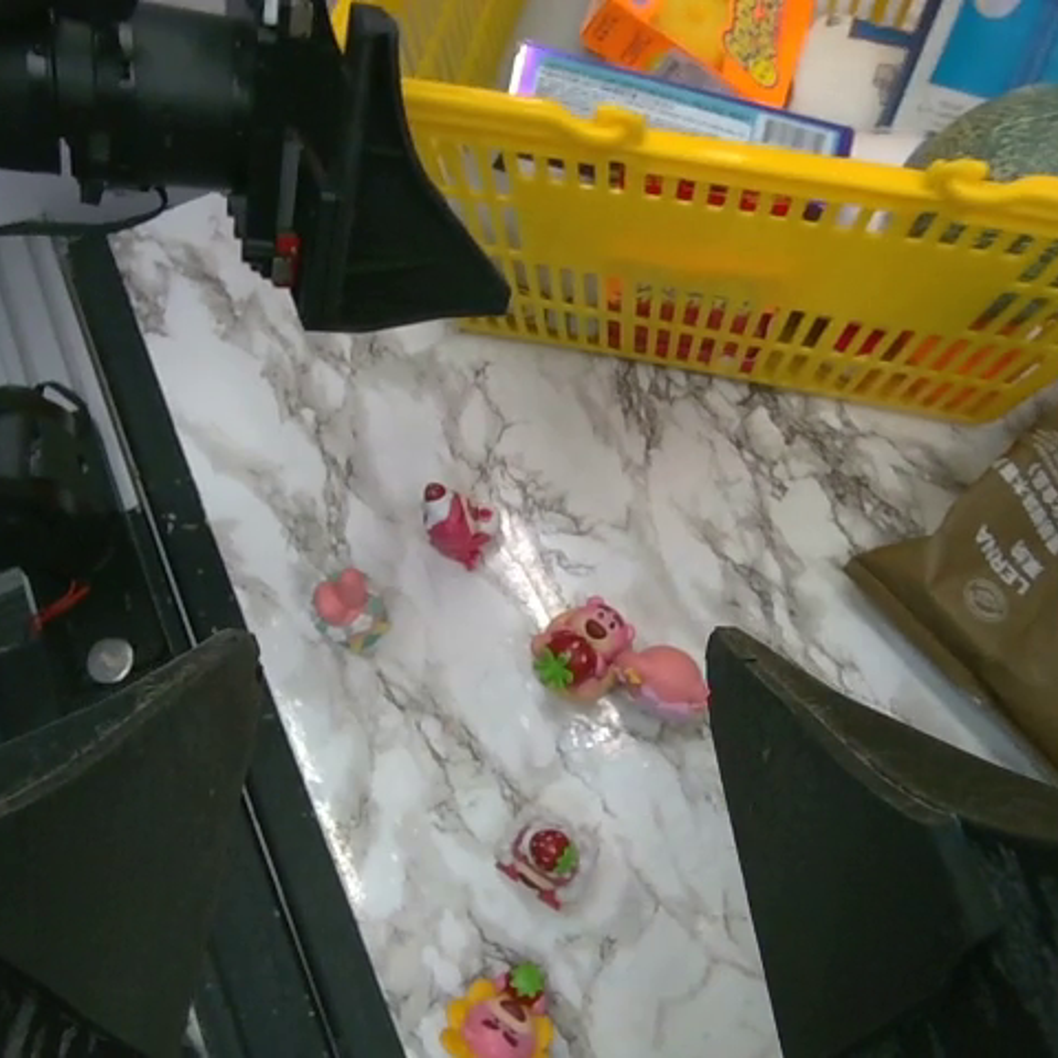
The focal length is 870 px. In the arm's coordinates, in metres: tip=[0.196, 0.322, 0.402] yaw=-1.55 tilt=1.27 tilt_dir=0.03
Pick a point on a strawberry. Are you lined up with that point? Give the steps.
Strawberry: pixel (565, 662)
Spot straight below the gripper: (526, 826)
Error right in the image ≈ 0.025 m
Error up in the image ≈ 0.083 m
Image right, in the arm's axes = (cos(yaw), sin(yaw)) = (cos(-1.55), sin(-1.55)) = (0.021, -1.000)
Image up, in the arm's axes = (-sin(yaw), cos(yaw)) = (1.000, 0.021)
Move = error right × image right + error up × image up = 0.025 × (0.021, -1.000) + 0.083 × (1.000, 0.021) = (0.084, -0.023) m
Goal = tip + move = (0.196, 0.322) + (0.084, -0.023) = (0.280, 0.299) m
Length of the move = √(0.084² + (-0.023)²) = 0.087 m
Lined up (within 0.02 m)? 0.087 ≥ 0.02, so no
